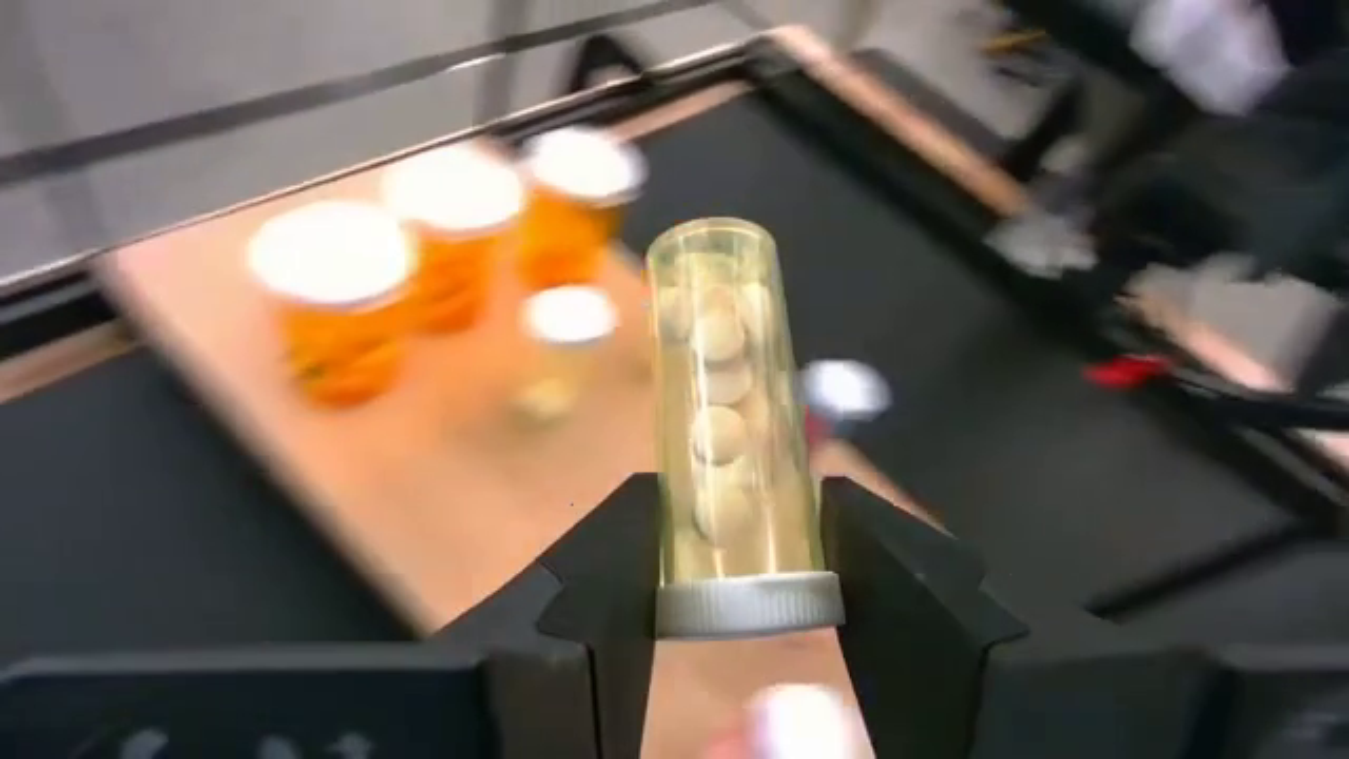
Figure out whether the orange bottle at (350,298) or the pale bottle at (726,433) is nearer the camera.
It's the pale bottle.
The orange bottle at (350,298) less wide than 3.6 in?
Yes
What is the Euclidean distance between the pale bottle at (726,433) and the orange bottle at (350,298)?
About 17.5 cm apart.
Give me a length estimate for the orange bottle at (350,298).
7.6 cm.
